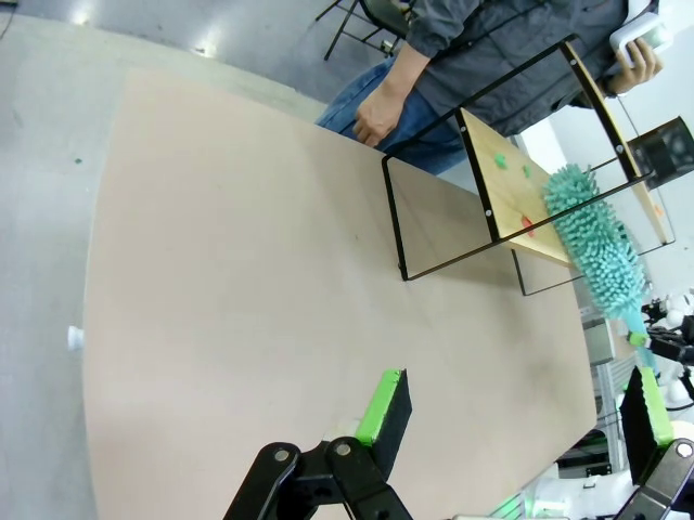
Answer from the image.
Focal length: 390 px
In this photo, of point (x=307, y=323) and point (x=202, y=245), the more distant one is point (x=307, y=323).
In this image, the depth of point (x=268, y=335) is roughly 16.4 inches.
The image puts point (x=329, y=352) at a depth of 18.2 inches.
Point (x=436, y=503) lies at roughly 18.4 inches from the camera.
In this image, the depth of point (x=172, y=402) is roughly 12.0 inches.
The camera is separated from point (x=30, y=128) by 30.4 inches.
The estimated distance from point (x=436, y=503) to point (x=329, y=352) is 10.2 inches.
